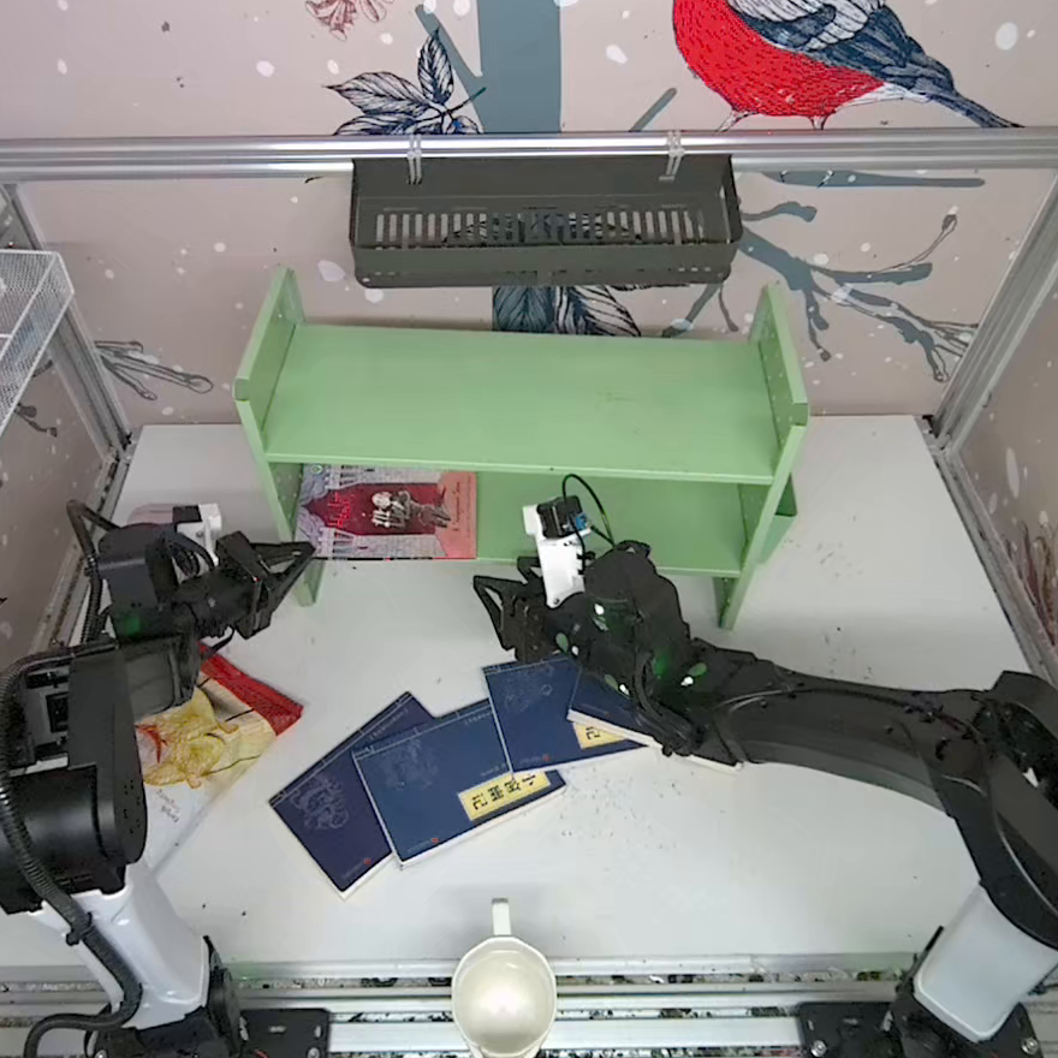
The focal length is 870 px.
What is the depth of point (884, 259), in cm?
107.4
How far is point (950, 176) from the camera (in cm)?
98.4
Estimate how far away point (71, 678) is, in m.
0.52
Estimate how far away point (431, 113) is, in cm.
94.4
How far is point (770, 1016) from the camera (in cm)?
77.5
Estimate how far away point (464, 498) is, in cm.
97.5
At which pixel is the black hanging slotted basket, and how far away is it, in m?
(416, 219), 0.953 m
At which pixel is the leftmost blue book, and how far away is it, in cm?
(328, 809), 87.6 cm
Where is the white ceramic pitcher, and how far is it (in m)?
(505, 984), 0.766 m
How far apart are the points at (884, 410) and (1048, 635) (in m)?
0.36
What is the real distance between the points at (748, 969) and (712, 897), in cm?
6.7
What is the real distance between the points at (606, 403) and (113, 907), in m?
0.60
